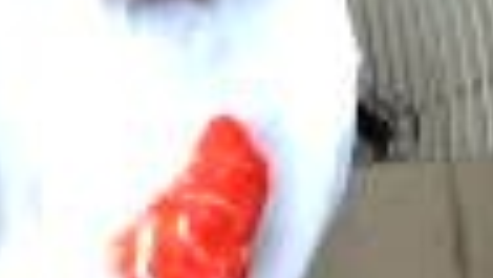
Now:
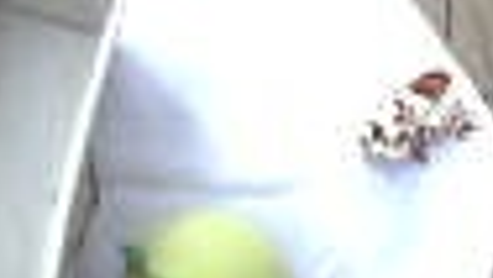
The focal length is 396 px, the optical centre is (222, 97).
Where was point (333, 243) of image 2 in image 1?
[61, 123]
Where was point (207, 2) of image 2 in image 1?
out of view
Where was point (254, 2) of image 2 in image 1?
out of view
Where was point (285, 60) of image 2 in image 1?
out of view
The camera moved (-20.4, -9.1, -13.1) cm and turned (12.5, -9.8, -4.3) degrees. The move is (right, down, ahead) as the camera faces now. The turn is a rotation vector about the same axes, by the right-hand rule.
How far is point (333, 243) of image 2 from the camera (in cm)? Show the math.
In image 1: (61, 123)
Lens distortion: too large to triangulate
Depth ~ 42.9 cm
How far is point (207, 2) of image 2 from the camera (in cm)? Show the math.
In image 1: out of view, so can't triangulate
Depth ~ 43.1 cm
